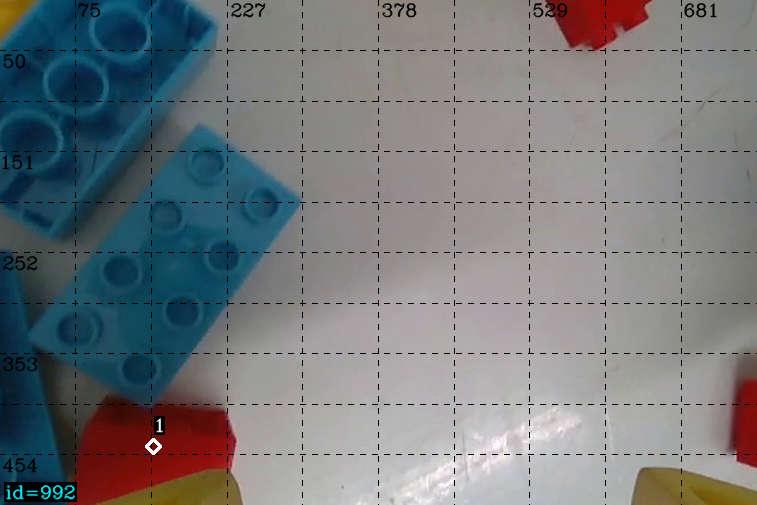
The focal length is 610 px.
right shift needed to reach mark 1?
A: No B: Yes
A
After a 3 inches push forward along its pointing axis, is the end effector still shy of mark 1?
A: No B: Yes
A
